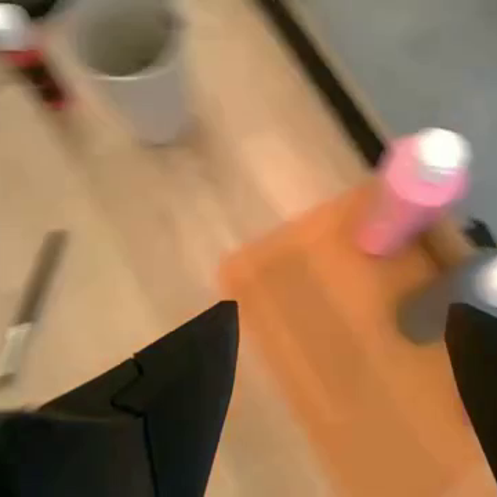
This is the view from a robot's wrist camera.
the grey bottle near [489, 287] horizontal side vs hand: right
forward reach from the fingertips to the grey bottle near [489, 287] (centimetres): 13
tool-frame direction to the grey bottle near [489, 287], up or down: down
